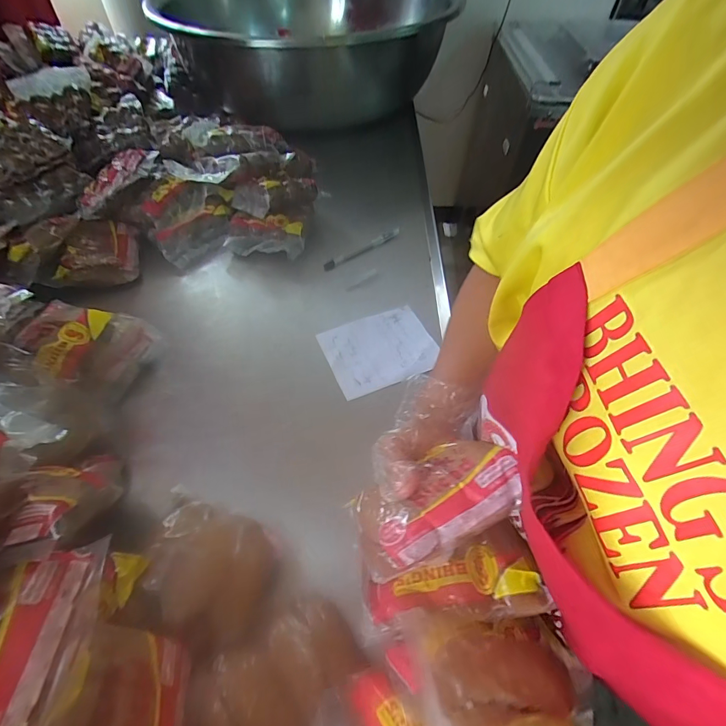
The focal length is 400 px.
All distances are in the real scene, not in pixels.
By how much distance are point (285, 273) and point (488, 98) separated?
1.517 meters

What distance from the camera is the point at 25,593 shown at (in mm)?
231

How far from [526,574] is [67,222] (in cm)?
68.0

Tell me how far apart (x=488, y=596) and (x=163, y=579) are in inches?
9.42

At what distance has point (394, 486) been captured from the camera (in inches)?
11.69

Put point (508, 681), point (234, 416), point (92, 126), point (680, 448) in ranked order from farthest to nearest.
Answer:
point (92, 126), point (234, 416), point (508, 681), point (680, 448)

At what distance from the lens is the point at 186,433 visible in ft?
1.434

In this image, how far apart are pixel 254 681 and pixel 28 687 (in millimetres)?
131

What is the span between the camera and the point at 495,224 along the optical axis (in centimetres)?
34.2

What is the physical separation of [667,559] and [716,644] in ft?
0.103

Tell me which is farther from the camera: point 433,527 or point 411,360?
point 411,360

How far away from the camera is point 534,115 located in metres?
1.063

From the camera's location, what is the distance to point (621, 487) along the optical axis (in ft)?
0.597

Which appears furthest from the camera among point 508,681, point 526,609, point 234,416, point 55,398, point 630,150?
point 234,416

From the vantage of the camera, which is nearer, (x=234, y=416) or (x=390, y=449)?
(x=390, y=449)

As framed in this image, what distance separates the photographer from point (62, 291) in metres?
0.526

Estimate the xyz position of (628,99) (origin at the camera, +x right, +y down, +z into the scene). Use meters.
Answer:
(0.129, -0.128, 0.192)

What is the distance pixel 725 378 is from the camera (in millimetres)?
156

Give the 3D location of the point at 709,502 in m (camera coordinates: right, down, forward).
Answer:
(0.137, 0.055, 0.158)

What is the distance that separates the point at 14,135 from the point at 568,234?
2.404 ft

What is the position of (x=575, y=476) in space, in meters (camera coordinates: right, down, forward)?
(0.110, 0.058, 0.205)

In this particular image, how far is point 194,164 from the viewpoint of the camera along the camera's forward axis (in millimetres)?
631

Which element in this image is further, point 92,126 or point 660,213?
point 92,126
